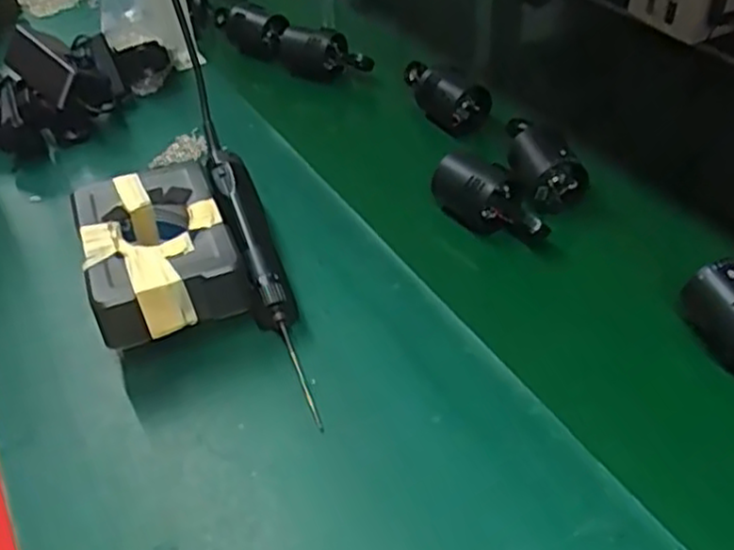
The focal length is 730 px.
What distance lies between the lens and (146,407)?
1.786ft

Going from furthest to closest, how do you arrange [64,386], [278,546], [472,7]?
[472,7] → [64,386] → [278,546]

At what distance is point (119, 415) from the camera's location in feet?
1.771

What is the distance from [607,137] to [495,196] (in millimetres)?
439

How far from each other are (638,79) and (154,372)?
760 millimetres

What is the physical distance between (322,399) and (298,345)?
2.15 inches

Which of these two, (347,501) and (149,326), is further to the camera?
(149,326)

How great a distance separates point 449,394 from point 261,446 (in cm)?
14.1

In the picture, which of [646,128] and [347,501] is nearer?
[347,501]

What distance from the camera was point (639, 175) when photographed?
102.8 cm

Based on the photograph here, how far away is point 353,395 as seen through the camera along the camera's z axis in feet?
1.767

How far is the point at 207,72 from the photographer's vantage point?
3.145ft

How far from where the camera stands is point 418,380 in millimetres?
548

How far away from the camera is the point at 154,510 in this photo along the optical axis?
478 mm

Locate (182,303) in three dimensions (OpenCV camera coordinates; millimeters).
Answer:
(-137, 21, 542)

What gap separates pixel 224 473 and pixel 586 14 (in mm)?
1098

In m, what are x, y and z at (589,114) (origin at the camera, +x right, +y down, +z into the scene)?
(0.311, -0.225, 1.026)

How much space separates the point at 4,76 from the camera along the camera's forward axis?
85.0 centimetres

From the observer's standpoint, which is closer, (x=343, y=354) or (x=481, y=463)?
(x=481, y=463)

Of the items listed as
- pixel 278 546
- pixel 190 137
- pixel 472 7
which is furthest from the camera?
pixel 472 7

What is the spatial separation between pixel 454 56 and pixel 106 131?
90.1 centimetres

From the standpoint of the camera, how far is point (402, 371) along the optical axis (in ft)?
1.828

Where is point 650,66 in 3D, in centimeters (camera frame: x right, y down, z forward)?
(37.8, -27.8, 97.8)
